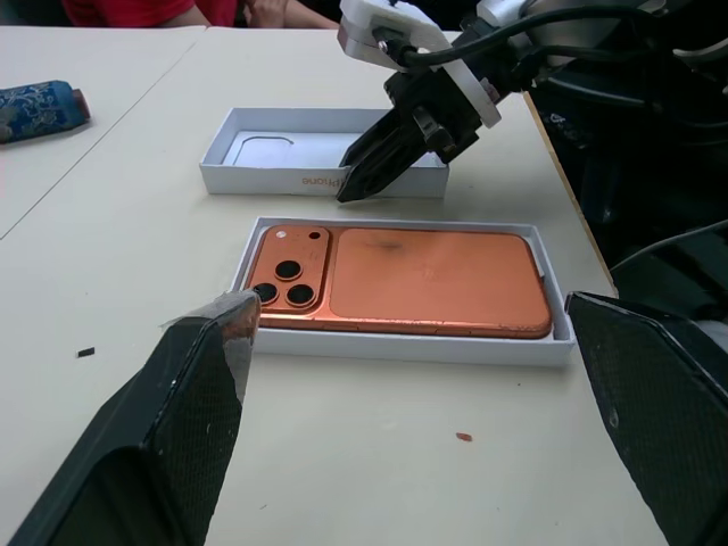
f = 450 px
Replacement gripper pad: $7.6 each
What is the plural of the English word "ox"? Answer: Oxen
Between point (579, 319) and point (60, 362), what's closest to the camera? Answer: point (579, 319)
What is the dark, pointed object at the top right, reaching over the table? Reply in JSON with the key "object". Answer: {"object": "robot gripper"}
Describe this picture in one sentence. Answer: A robot arm reaches over a pale table where an orange phone with three camera lenses sits in a white box, with another white box behind it.
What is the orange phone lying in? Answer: An open white box
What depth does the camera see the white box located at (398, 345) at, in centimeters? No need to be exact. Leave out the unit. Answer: 23
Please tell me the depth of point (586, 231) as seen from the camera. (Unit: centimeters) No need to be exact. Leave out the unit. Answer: 31
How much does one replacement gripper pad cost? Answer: $7.6
